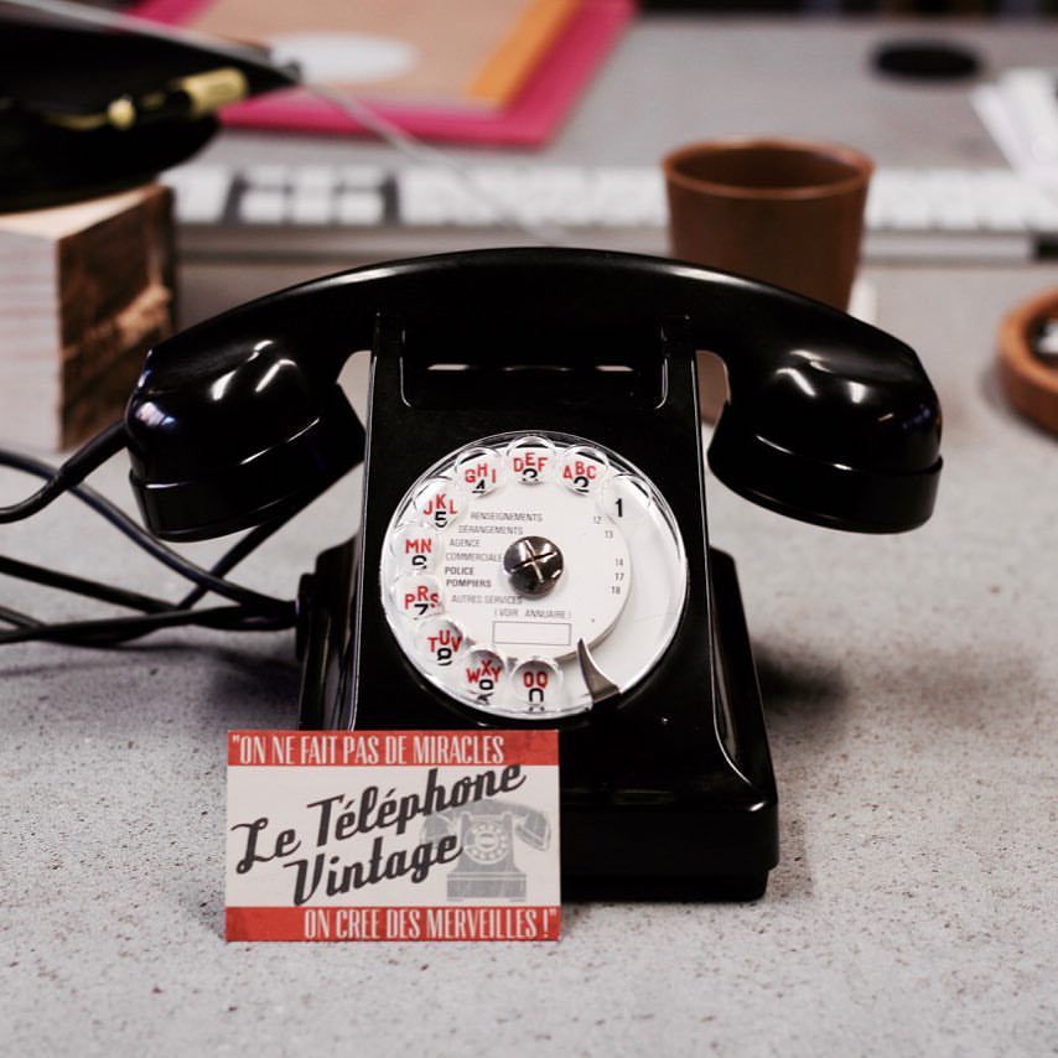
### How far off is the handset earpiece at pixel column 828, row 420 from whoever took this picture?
Approximately 0.595 m

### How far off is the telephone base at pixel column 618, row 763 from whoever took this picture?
Approximately 0.569 m

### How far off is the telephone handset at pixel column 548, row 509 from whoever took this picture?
Approximately 0.588 m

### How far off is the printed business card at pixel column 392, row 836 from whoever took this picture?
Approximately 0.563 m

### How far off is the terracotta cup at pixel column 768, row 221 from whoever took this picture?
Approximately 0.804 m

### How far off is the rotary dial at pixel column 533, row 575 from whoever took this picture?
Approximately 0.572 m

